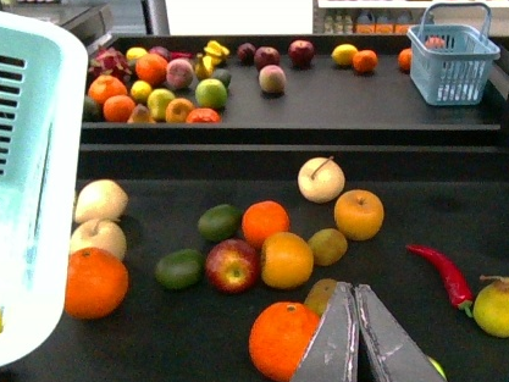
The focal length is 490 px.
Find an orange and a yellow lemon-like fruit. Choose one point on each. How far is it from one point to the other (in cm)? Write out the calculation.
Orange: at (286, 339), depth ≈ 58.0 cm
Yellow lemon-like fruit: at (344, 54), depth ≈ 166.3 cm
Offset across the image ≈ 66.6 cm
Depth offset = 166.3 - 58.0 = 108.3 cm
Total distance = sqrt(offset across the image^2 + depth offset^2) = sqrt(66.6^2 + 108.3^2) = 127.1 cm
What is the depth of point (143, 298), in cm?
73.4
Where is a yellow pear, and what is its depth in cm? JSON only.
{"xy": [503, 308], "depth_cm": 65.6}
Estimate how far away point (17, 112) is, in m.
0.472
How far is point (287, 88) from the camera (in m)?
1.494
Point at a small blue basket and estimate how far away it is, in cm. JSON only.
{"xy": [452, 62], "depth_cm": 132.5}
